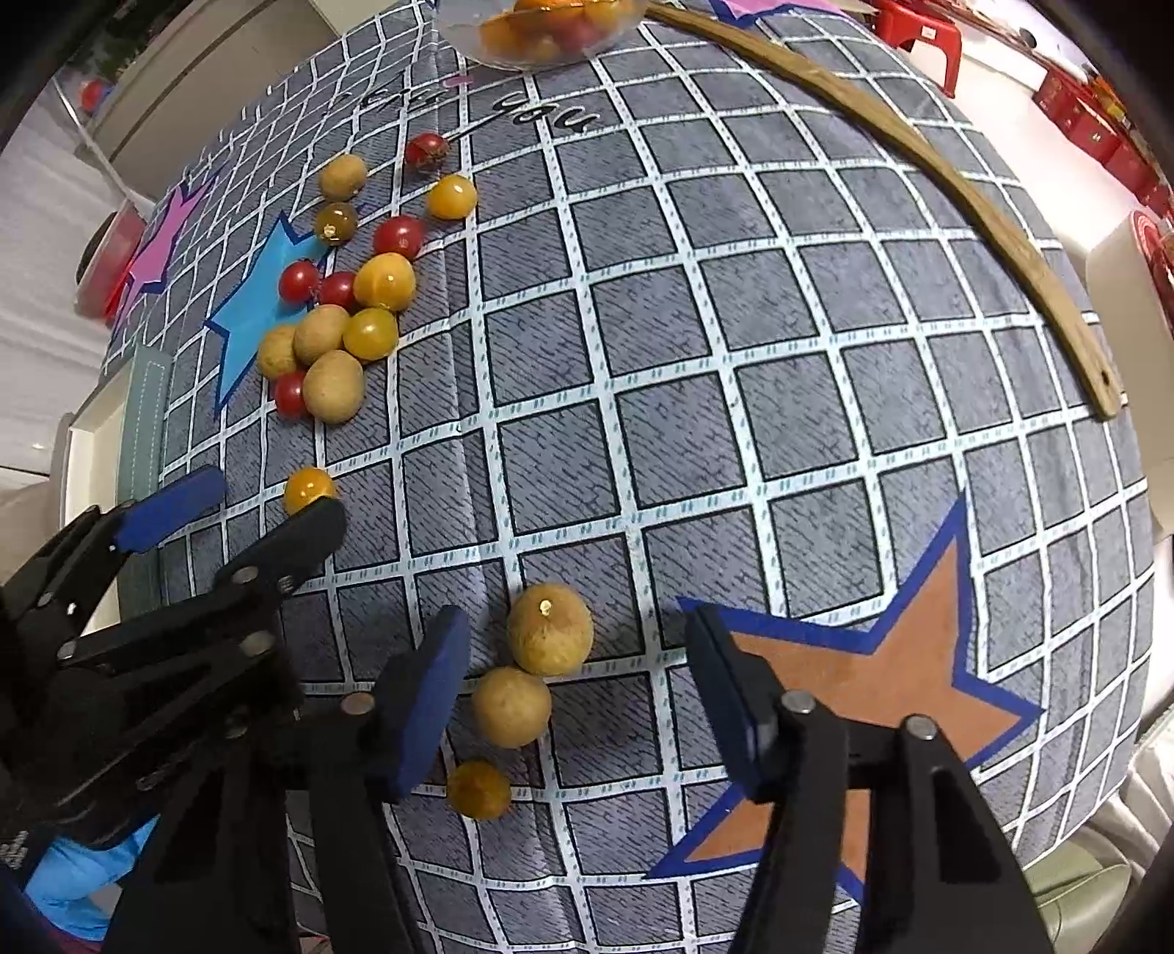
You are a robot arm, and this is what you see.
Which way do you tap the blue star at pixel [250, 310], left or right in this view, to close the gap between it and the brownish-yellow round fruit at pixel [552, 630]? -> Right.
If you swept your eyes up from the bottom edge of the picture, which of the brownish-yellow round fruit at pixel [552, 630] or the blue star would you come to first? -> The brownish-yellow round fruit.
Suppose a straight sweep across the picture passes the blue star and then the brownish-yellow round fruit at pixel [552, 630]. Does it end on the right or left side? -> Right.
